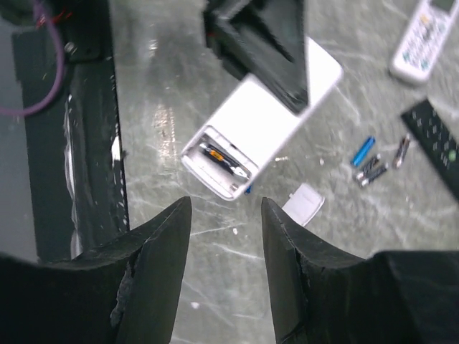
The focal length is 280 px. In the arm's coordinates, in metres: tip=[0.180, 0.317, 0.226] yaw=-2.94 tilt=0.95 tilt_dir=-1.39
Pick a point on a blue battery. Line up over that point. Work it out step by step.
Blue battery: pixel (359, 158)
Going straight down, the gripper lands at: (226, 201)
Error right in the image ~ 0.165 m
Error up in the image ~ 0.050 m
Image right, in the arm's axes = (cos(yaw), sin(yaw)) = (cos(-2.94), sin(-2.94)) = (-0.980, -0.200)
Image up, in the arm's axes = (-sin(yaw), cos(yaw)) = (0.200, -0.980)
Move = error right * image right + error up * image up = 0.165 * (-0.980, -0.200) + 0.050 * (0.200, -0.980) = (-0.152, -0.082) m
Target = tip + move = (0.180, 0.317) + (-0.152, -0.082) = (0.028, 0.235) m
Distance to move = sqrt((-0.152)**2 + (-0.082)**2) = 0.173 m
Already lined up (within 0.02 m)? 0.173 >= 0.02, so no
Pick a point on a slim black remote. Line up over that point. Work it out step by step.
Slim black remote: pixel (432, 134)
Going straight down, the gripper lands at: (226, 201)
Error right in the image ~ 0.258 m
Error up in the image ~ 0.080 m
Image right, in the arm's axes = (cos(yaw), sin(yaw)) = (cos(-2.94), sin(-2.94)) = (-0.980, -0.200)
Image up, in the arm's axes = (-sin(yaw), cos(yaw)) = (0.200, -0.980)
Move = error right * image right + error up * image up = 0.258 * (-0.980, -0.200) + 0.080 * (0.200, -0.980) = (-0.237, -0.130) m
Target = tip + move = (0.180, 0.317) + (-0.237, -0.130) = (-0.057, 0.187) m
Distance to move = sqrt((-0.237)**2 + (-0.130)**2) = 0.270 m
Already lined up (within 0.02 m)? 0.270 >= 0.02, so no
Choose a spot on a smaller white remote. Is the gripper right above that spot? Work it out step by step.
Smaller white remote: pixel (413, 61)
Going straight down, the gripper lands at: (226, 201)
Error right in the image ~ 0.230 m
Error up in the image ~ 0.169 m
Image right, in the arm's axes = (cos(yaw), sin(yaw)) = (cos(-2.94), sin(-2.94)) = (-0.980, -0.200)
Image up, in the arm's axes = (-sin(yaw), cos(yaw)) = (0.200, -0.980)
Move = error right * image right + error up * image up = 0.230 * (-0.980, -0.200) + 0.169 * (0.200, -0.980) = (-0.192, -0.212) m
Target = tip + move = (0.180, 0.317) + (-0.192, -0.212) = (-0.012, 0.105) m
Distance to move = sqrt((-0.192)**2 + (-0.212)**2) = 0.286 m
Lined up (within 0.02 m)? 0.286 >= 0.02, so no
